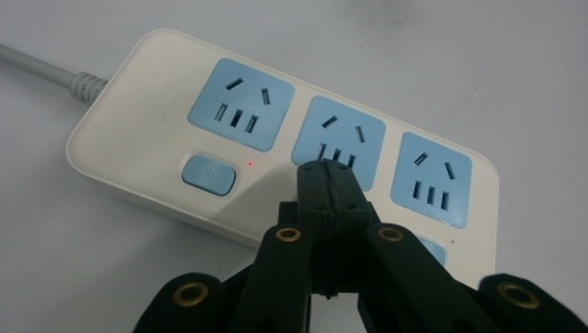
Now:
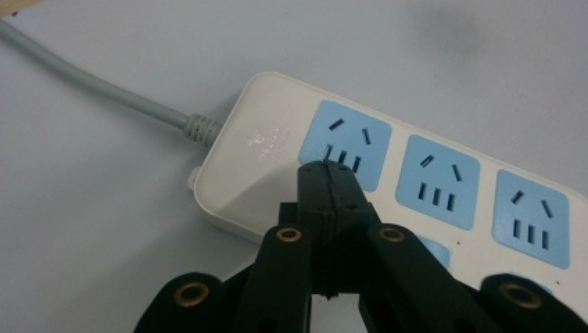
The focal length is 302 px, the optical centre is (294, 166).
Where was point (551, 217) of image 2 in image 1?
[453, 178]
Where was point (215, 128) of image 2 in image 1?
[104, 88]
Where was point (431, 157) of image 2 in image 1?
[335, 118]
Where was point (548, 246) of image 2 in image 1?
[447, 206]
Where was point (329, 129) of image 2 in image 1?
[226, 88]
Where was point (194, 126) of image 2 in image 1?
[80, 85]
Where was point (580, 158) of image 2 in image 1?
[499, 129]
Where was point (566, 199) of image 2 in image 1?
[470, 161]
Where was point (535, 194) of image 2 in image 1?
[440, 157]
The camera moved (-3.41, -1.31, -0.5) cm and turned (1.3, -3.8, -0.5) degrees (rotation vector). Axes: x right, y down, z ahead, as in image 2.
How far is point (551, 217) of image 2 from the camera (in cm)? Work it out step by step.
Same point in image 1: (453, 178)
Lens distortion: small
Corrected for the turn = (453, 178) rotated by (-1.3, 3.8, 0.5) degrees = (480, 187)
Disparity in x = 480 − 551 = -71 px
Pixels from centre = 480 − 294 = 186 px
Depth = (focal length × move right − pixels from centre × move ahead) ÷ disparity = (302 × (-3.41) − 186 × (-0.5)) ÷ (-71) = (-1029.82 − (-93)) ÷ (-71) = -936.82 ÷ (-71) = 13.2 cm
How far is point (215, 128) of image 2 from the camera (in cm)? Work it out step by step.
Same point in image 1: (104, 88)
Lens distortion: small
Corrected for the turn = (104, 88) rotated by (-1.3, 3.8, 0.5) degrees = (132, 97)
Disparity in x = 132 − 215 = -83 px
Pixels from centre = 132 − 294 = -162 px
Depth = (focal length × move right − pixels from centre × move ahead) ÷ disparity = (302 × (-3.41) − (-162) × (-0.5)) ÷ (-83) = (-1029.82 − 81) ÷ (-83) = -1110.82 ÷ (-83) = 13.4 cm
